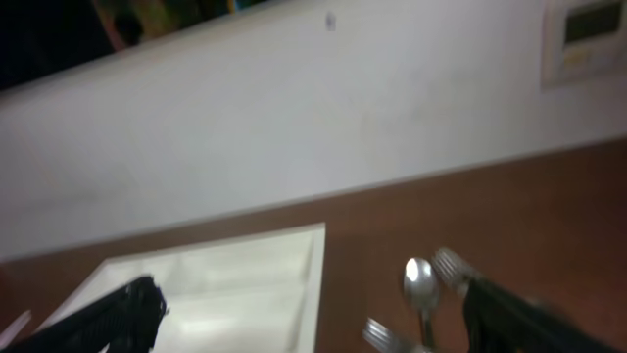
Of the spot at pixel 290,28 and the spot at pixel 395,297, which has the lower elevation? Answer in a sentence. It's the spot at pixel 395,297.
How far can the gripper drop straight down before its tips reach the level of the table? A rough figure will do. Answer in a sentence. The tips are 28 centimeters up.
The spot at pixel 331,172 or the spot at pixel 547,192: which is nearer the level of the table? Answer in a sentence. It's the spot at pixel 547,192.
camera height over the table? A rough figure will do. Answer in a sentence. It's 35 centimeters up.
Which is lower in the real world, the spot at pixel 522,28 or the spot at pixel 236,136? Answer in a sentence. The spot at pixel 236,136 is lower.
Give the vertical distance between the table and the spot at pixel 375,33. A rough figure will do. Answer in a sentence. Its height is 30 centimeters.
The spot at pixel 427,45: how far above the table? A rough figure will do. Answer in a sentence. It's 26 centimeters up.
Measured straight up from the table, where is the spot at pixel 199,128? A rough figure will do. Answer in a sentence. It's 22 centimeters up.
